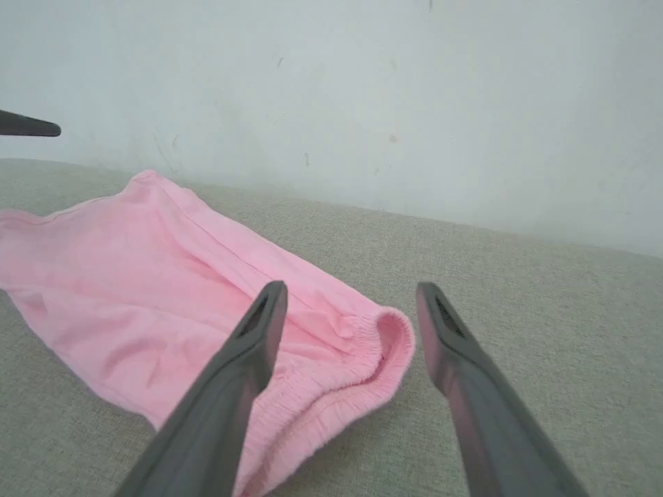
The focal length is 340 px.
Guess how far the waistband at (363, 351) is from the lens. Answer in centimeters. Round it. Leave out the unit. 20
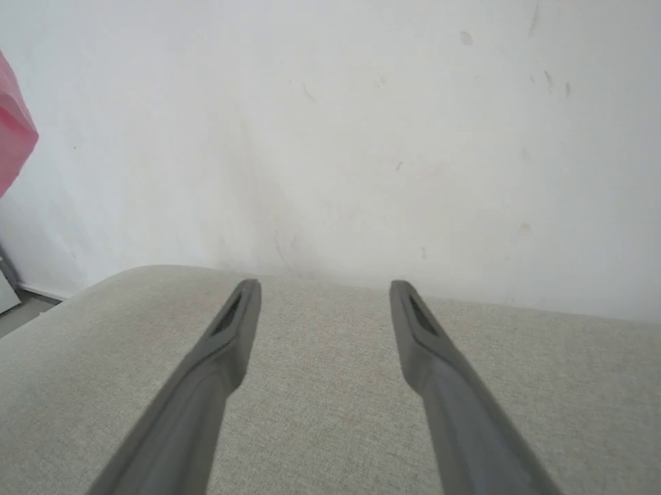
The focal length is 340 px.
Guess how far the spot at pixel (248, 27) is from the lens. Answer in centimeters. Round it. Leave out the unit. 44
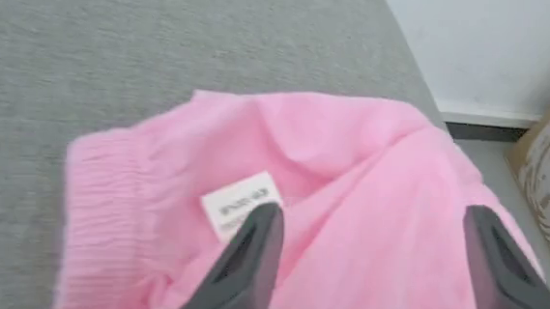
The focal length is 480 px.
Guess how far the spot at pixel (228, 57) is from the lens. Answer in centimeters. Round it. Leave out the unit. 25
